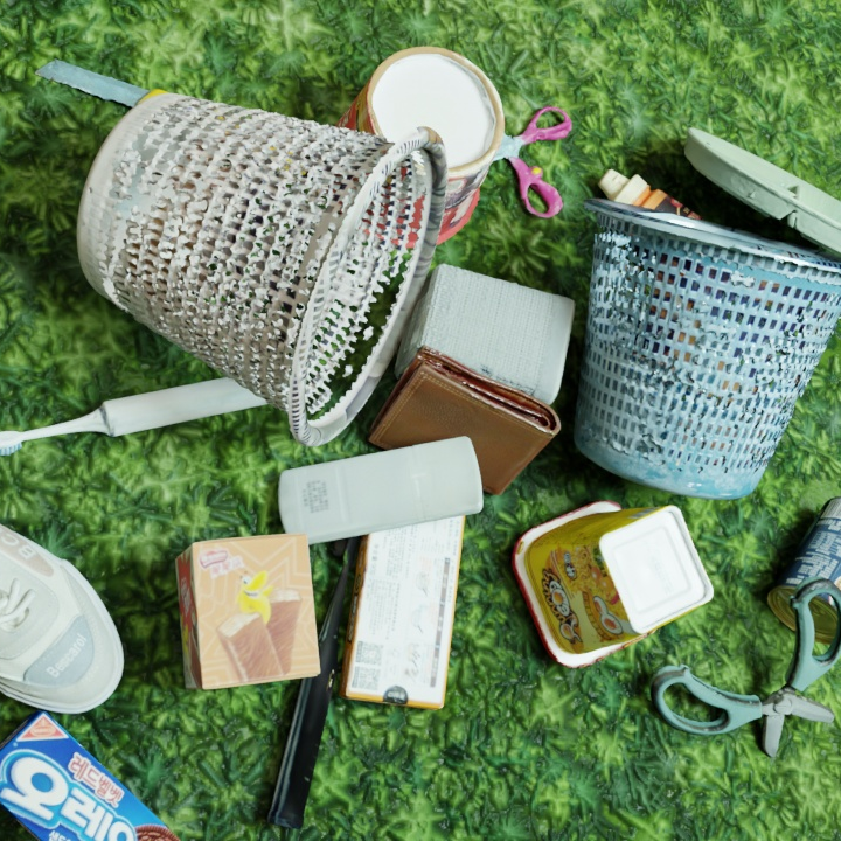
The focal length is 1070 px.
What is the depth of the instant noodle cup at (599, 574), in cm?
82.1
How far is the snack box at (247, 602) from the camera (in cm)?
72.9
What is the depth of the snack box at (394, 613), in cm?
80.7
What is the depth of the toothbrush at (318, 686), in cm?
77.3
